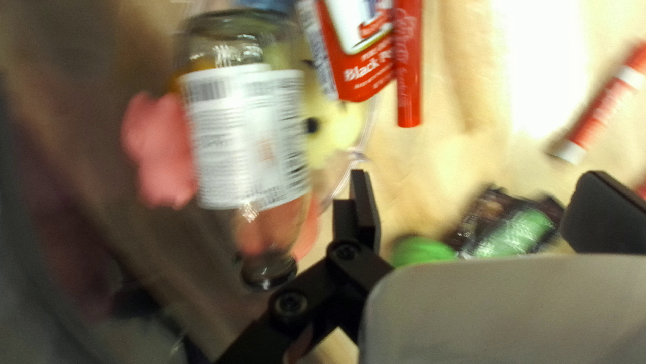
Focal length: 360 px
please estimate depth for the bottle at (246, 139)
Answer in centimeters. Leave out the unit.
19.1
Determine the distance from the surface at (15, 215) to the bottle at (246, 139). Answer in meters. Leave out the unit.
0.275
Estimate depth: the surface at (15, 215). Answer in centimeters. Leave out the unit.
32.2
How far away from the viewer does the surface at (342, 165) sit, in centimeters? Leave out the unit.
35.2
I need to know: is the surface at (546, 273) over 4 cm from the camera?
yep
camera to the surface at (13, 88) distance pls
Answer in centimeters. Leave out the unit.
31.9
